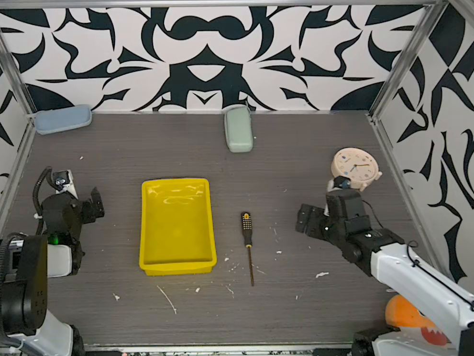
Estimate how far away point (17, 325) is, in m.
0.456
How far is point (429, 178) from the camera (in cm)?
101.7
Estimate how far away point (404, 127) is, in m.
1.126
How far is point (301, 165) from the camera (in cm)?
109.3
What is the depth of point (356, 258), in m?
0.625
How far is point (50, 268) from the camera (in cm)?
60.7
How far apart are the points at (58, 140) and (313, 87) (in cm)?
86.3
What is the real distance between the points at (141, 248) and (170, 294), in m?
0.127
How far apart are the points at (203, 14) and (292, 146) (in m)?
0.473
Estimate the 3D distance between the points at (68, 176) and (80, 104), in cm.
47.0
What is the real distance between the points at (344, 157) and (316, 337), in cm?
51.9
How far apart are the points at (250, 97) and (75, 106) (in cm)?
60.2
